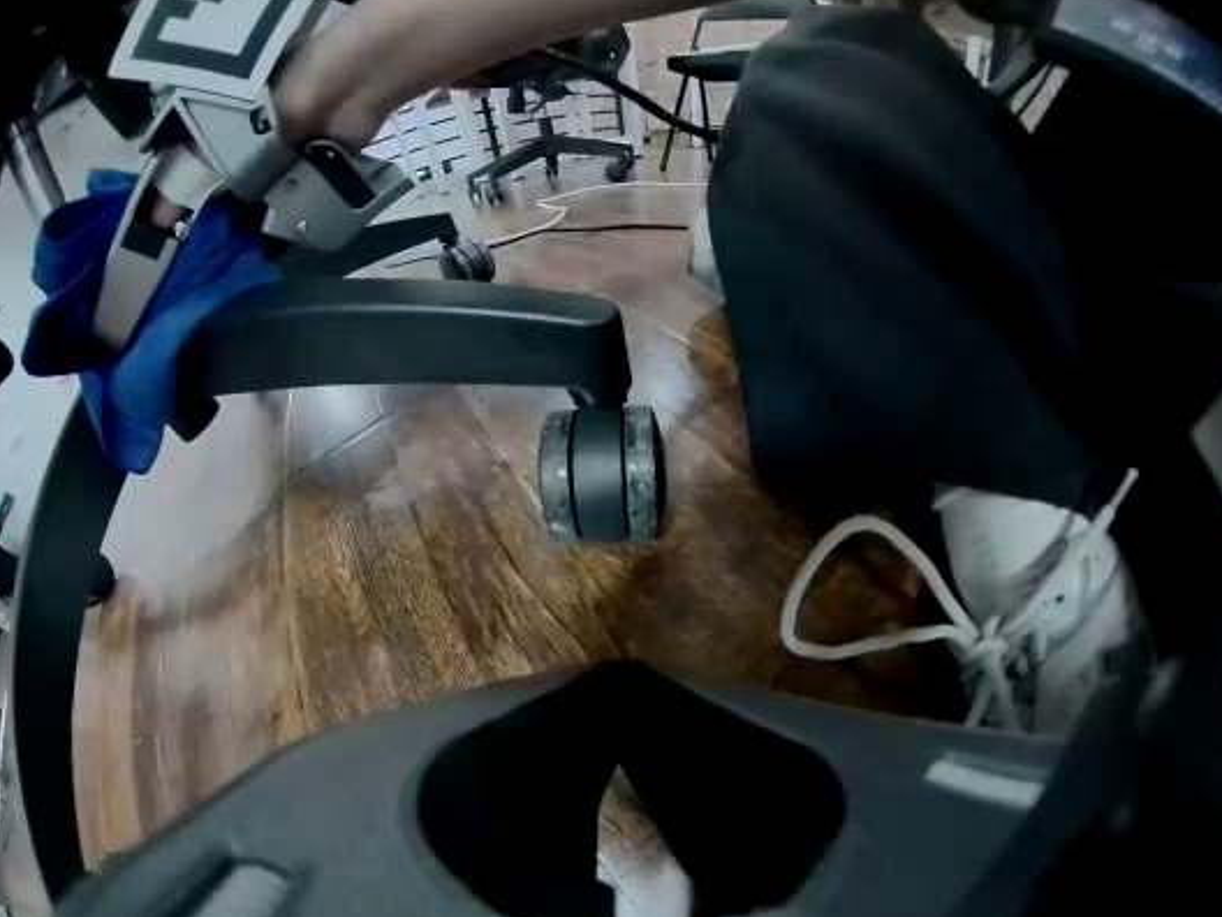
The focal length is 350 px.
Along the viewing direction, how far away is the caster located at (602, 468)? No need to be exact.
Answer: 5 in
need width of the caster located at (602, 468)
No need to be exact.
Answer: 2 in
